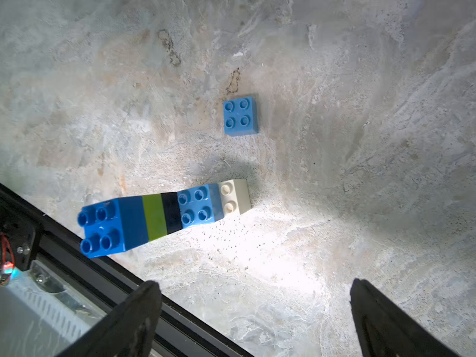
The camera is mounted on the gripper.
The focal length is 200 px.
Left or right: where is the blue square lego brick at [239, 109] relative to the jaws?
left
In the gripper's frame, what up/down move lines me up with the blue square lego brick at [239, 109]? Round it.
5 centimeters up
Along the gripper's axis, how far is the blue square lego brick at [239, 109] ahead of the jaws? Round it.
approx. 15 centimeters
